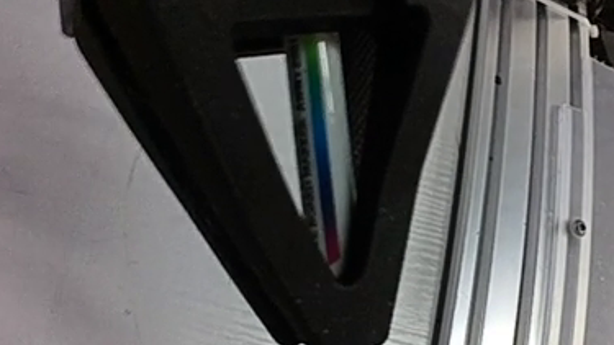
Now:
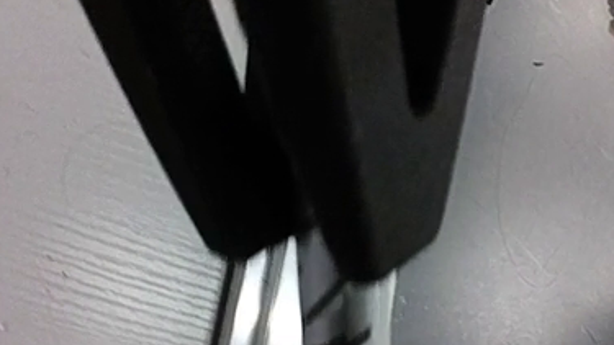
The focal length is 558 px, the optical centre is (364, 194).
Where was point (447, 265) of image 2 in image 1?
out of view
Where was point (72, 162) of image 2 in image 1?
hidden
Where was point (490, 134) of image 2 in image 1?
out of view
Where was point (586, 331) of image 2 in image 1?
out of view
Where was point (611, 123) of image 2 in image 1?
out of view
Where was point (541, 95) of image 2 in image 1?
out of view
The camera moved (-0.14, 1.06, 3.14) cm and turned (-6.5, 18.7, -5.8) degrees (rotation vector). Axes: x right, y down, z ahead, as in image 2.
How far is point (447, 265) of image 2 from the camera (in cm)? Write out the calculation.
In image 1: out of view, so can't triangulate
Depth by eye ≈ 33.1 cm
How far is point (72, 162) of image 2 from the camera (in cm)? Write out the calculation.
In image 1: hidden, so can't triangulate
Depth by eye ≈ 21.5 cm
